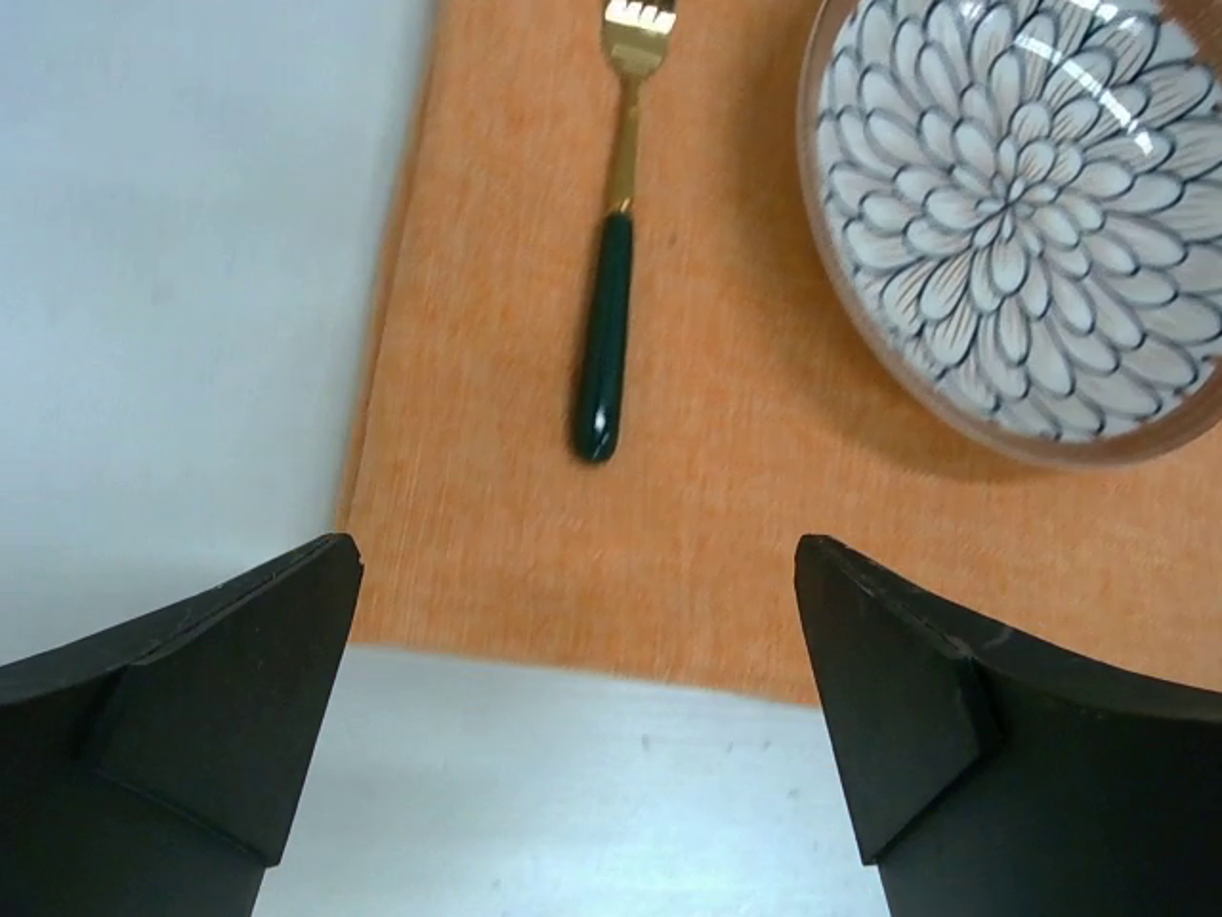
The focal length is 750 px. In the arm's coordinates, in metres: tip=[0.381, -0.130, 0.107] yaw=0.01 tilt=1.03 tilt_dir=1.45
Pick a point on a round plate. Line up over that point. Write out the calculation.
Round plate: at (1030, 211)
Going straight down, the gripper lands at: (541, 555)
Offset right in the image ≈ 0.185 m
Offset up in the image ≈ 0.130 m
Image right, in the arm's axes = (cos(yaw), sin(yaw)) = (cos(0.01), sin(0.01)) = (1.000, 0.010)
Image up, in the arm's axes = (-sin(yaw), cos(yaw)) = (-0.010, 1.000)
Move = offset right · image right + offset up · image up = 0.185 · (1.000, 0.010) + 0.130 · (-0.010, 1.000) = (0.184, 0.132) m
Target = tip + move = (0.381, -0.130) + (0.184, 0.132) = (0.565, 0.002) m
Distance to move = √(0.184² + 0.132²) = 0.226 m
Lined up already (within 0.02 m)? 0.226 ≥ 0.02, so no
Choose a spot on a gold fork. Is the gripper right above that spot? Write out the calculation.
Gold fork: at (608, 306)
Going straight down, the gripper lands at: (541, 555)
Offset right in the image ≈ 0.021 m
Offset up in the image ≈ 0.078 m
Image right, in the arm's axes = (cos(yaw), sin(yaw)) = (cos(0.01), sin(0.01)) = (1.000, 0.010)
Image up, in the arm's axes = (-sin(yaw), cos(yaw)) = (-0.010, 1.000)
Move = offset right · image right + offset up · image up = 0.021 · (1.000, 0.010) + 0.078 · (-0.010, 1.000) = (0.020, 0.078) m
Target = tip + move = (0.381, -0.130) + (0.020, 0.078) = (0.401, -0.052) m
Distance to move = √(0.020² + 0.078²) = 0.081 m
Lined up (within 0.02 m)? 0.081 ≥ 0.02, so no
